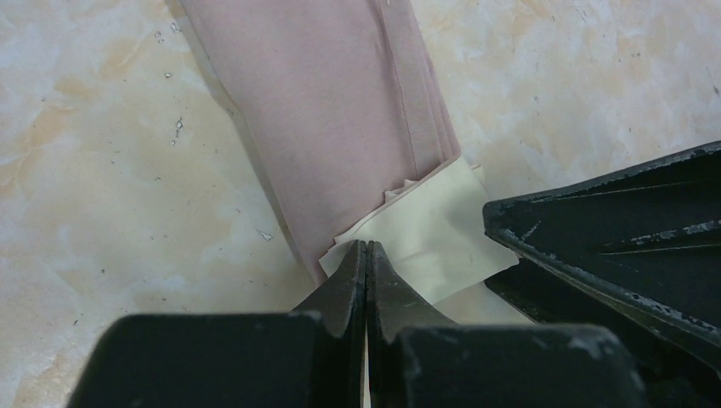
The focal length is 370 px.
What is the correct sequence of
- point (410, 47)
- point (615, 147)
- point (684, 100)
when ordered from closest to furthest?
point (410, 47) < point (615, 147) < point (684, 100)

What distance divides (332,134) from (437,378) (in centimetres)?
13.3

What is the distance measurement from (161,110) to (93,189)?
37mm

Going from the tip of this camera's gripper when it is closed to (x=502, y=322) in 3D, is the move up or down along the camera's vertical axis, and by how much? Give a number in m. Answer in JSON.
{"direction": "down", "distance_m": 0.040}

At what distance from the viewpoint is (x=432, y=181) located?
0.503 feet

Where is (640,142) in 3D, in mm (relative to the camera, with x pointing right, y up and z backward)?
(168, 38, -223)

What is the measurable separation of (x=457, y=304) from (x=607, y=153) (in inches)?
5.16

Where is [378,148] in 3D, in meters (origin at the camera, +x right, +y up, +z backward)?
(0.005, 0.024, -0.161)

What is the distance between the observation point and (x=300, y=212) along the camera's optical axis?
0.149 m

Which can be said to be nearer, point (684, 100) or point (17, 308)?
point (17, 308)

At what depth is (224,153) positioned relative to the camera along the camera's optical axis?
0.471 ft

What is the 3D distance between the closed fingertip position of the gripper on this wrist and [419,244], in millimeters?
23

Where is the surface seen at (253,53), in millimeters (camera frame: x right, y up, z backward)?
(-45, 60, -146)

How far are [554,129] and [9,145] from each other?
23.7 cm

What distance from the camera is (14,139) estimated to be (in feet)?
0.401

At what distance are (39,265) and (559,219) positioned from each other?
6.84 inches

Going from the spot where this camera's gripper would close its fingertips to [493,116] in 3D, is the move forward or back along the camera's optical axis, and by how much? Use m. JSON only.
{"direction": "forward", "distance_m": 0.039}

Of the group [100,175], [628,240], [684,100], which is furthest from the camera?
[684,100]

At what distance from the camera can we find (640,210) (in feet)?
0.370

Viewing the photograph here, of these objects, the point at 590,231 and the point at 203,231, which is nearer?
the point at 590,231

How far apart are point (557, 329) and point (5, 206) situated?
0.532 ft

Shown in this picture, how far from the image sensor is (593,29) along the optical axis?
0.711 feet

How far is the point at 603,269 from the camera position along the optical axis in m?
0.108

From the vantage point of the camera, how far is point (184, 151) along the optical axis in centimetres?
13.9

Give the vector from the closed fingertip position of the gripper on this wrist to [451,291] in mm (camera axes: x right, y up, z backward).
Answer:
(36, -18, -7)

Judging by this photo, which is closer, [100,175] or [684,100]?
[100,175]

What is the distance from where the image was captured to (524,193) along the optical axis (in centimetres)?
19.0
